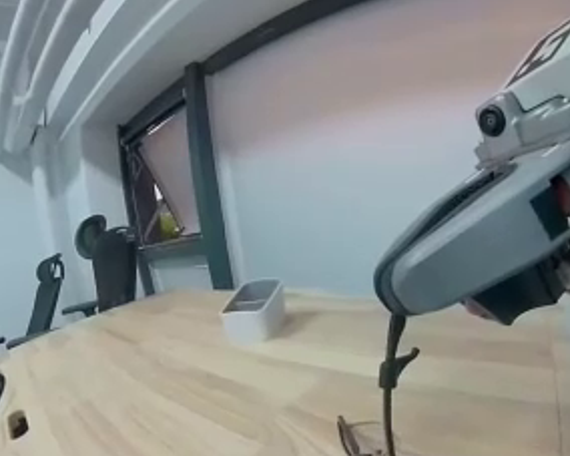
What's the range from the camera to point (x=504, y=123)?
14 centimeters.

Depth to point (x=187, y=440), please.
29 centimeters.

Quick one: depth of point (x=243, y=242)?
164 centimeters.

